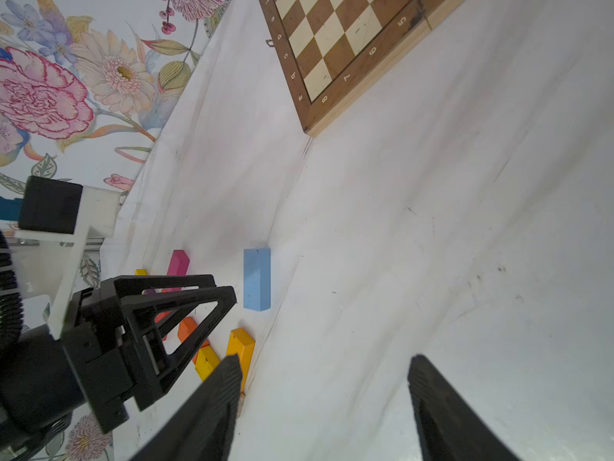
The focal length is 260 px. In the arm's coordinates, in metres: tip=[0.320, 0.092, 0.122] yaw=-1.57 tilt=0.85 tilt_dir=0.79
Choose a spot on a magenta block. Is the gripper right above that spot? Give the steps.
Magenta block: pixel (178, 264)
Going straight down, the gripper lands at: (425, 316)
Gap right in the picture ~ -0.351 m
Gap up in the picture ~ 0.021 m
Picture right, in the arm's axes = (cos(yaw), sin(yaw)) = (cos(-1.57), sin(-1.57)) = (0.001, -1.000)
Picture up, in the arm's axes = (-sin(yaw), cos(yaw)) = (1.000, 0.001)
Move = gap right * picture right + gap up * picture up = -0.351 * (0.001, -1.000) + 0.021 * (1.000, 0.001) = (0.021, 0.351) m
Target = tip + move = (0.320, 0.092) + (0.021, 0.351) = (0.341, 0.443) m
Length of the move = sqrt(0.021**2 + 0.351**2) = 0.352 m
Lined up (within 0.02 m)? 0.352 >= 0.02, so no
